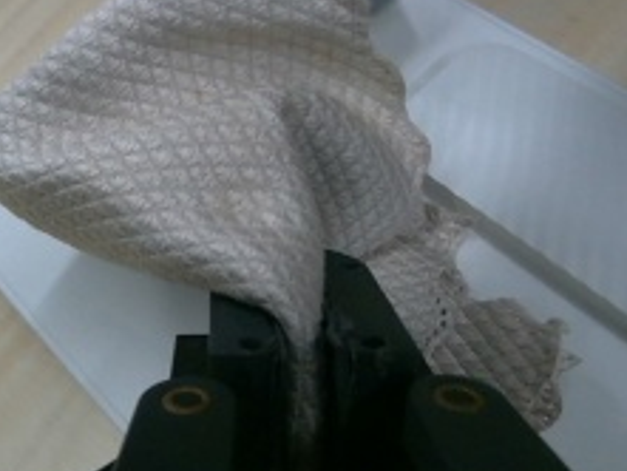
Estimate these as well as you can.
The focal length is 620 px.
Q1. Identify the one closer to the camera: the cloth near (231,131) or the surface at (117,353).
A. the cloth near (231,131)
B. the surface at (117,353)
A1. A. the cloth near (231,131)

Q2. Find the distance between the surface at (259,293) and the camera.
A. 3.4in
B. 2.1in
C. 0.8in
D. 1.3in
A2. A. 3.4in

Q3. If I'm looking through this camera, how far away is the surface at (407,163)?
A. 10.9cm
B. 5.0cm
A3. A. 10.9cm

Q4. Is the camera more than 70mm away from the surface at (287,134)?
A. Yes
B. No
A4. A. Yes

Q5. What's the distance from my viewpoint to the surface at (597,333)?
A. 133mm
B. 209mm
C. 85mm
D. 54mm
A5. A. 133mm

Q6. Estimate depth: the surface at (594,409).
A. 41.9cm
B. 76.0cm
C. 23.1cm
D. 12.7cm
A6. D. 12.7cm

